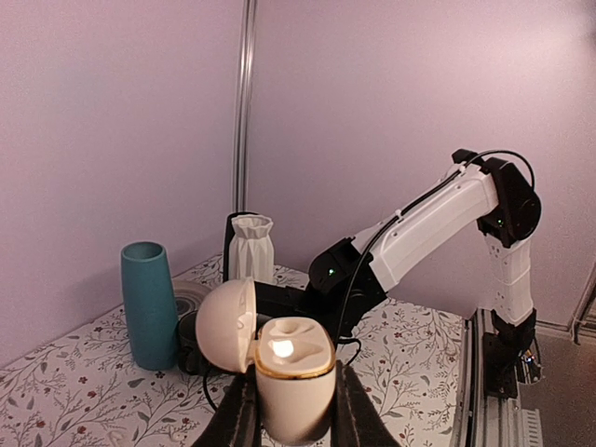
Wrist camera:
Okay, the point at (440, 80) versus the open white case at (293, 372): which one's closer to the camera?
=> The open white case at (293, 372)
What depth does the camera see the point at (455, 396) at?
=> 44.8 cm
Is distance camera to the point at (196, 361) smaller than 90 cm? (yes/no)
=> Yes
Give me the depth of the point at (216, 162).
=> 85.4 cm
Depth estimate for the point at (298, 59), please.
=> 77.8 cm
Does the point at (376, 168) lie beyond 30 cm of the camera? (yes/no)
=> Yes
